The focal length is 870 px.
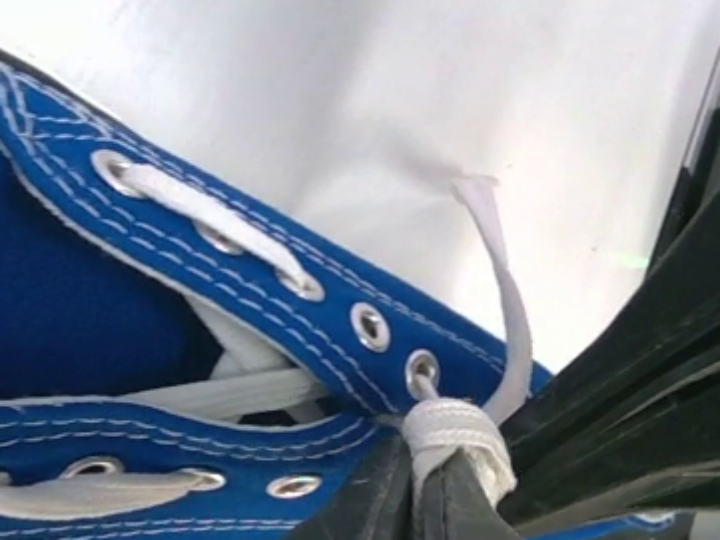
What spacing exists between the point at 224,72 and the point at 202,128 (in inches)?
0.58

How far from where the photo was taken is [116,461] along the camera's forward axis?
0.466 ft

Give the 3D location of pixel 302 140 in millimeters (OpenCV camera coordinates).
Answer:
(-14, -32, 227)

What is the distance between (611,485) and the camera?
0.135 meters

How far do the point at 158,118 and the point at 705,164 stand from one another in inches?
12.41

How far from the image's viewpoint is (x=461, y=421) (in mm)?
138

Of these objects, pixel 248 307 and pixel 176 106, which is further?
pixel 176 106

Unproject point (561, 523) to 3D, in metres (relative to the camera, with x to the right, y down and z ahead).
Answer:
(0.036, 0.045, 0.149)

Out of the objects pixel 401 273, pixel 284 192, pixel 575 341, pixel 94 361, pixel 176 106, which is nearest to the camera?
pixel 94 361

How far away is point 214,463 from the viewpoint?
15.0 cm

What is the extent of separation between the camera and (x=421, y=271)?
26.6 cm

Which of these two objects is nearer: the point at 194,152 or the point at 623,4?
the point at 194,152

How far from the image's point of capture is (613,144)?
359 millimetres

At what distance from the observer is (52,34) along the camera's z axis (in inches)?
7.00

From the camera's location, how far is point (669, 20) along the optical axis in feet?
1.291

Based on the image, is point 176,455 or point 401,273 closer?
point 176,455

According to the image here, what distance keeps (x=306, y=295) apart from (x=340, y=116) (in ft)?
0.315

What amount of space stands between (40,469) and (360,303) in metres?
0.060

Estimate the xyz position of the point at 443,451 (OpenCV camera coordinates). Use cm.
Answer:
(1.3, 2.8, 13.0)

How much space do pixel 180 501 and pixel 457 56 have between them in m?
0.176

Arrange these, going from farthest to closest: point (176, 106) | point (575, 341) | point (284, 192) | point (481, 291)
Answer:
point (575, 341) > point (481, 291) > point (284, 192) > point (176, 106)

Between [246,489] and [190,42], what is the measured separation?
102mm

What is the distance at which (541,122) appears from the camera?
1.035ft
